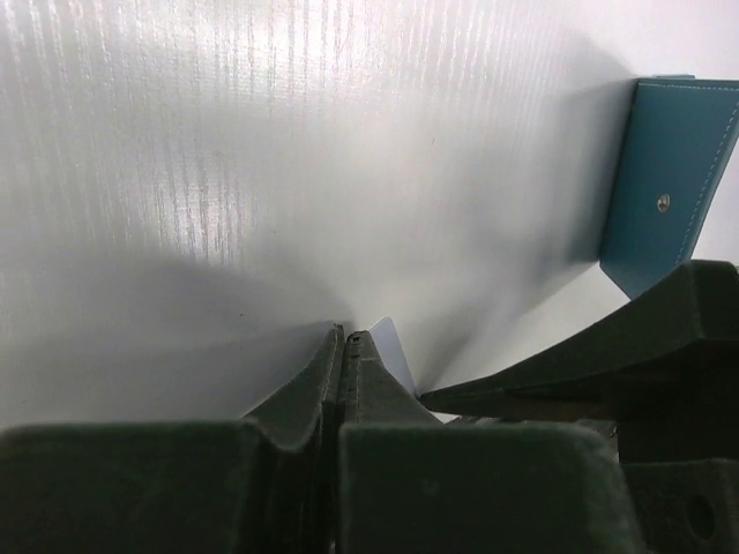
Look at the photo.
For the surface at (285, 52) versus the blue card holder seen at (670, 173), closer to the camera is the surface at (285, 52).
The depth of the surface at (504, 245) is 7.9 inches.
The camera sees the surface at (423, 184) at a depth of 6.1 inches.
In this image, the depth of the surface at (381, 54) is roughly 5.0 inches.
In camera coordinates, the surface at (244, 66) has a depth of 4.1 inches.
